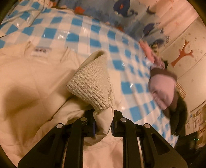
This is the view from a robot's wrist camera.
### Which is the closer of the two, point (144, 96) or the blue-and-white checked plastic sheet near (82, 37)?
blue-and-white checked plastic sheet near (82, 37)

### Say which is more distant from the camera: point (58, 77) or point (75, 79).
point (58, 77)

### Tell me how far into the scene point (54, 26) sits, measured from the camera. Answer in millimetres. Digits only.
221

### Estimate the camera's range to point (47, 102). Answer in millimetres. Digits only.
120

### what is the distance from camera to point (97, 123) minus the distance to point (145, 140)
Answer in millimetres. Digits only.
27

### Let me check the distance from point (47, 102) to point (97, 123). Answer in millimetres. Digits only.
108

